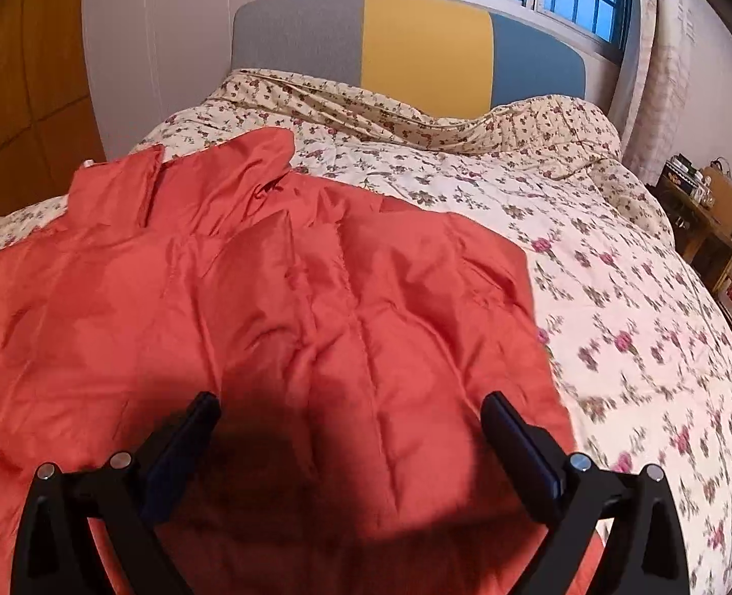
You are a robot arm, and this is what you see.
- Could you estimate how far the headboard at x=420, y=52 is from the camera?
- Estimated at 67.4 centimeters.
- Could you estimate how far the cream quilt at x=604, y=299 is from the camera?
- Estimated at 23.1 centimeters.
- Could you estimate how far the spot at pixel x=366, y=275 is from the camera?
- Estimated at 16.3 centimeters.
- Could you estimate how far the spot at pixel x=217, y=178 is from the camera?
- Estimated at 20.5 centimeters.
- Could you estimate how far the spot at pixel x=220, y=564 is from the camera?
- Estimated at 7.0 centimeters.
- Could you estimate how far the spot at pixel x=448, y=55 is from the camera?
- Estimated at 67.7 centimeters.
